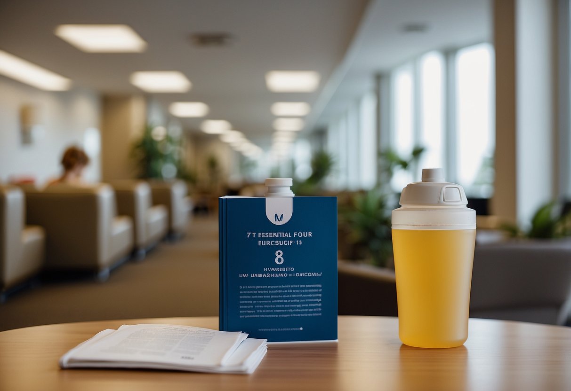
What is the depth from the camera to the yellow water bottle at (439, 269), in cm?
70.0
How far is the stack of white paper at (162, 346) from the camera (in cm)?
64.8
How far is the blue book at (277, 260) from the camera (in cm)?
74.8
